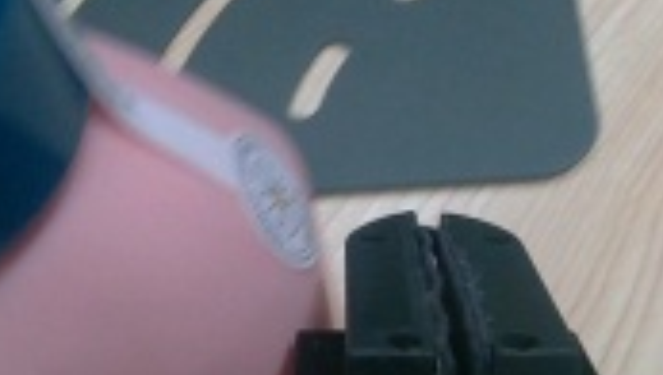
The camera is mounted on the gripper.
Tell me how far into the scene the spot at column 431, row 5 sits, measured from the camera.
22.4 cm.

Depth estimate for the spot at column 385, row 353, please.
8.0 cm.

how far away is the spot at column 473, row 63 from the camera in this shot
21.2 cm.

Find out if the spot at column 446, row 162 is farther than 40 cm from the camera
No.

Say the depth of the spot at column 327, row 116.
20.9 cm.

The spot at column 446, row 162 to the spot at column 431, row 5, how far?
5.0 cm.

